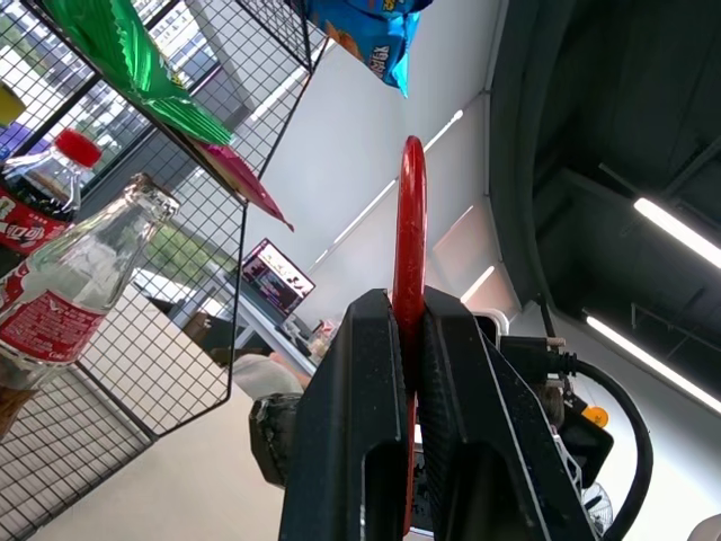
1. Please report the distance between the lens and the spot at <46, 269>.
22.0 centimeters
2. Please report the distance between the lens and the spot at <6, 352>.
21.8 centimeters
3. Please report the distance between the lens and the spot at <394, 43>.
34.3 centimeters
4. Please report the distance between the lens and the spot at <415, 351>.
8.2 centimeters
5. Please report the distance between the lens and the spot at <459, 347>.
7.1 centimeters
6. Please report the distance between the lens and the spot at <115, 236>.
23.4 centimeters
